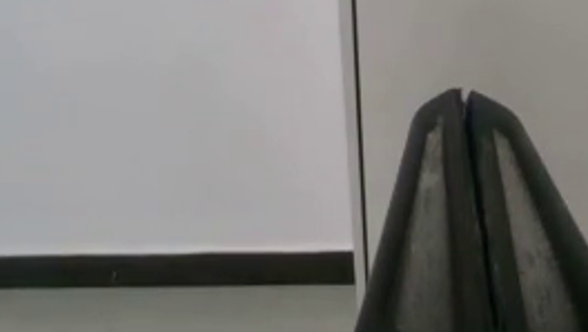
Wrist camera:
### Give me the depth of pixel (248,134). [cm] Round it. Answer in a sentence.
It's 98 cm away.

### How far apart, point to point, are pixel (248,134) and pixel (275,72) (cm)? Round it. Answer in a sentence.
They're about 11 cm apart.

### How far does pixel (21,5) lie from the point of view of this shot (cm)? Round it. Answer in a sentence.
I'd estimate 88 cm.

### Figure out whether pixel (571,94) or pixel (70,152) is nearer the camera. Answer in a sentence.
That's pixel (571,94).

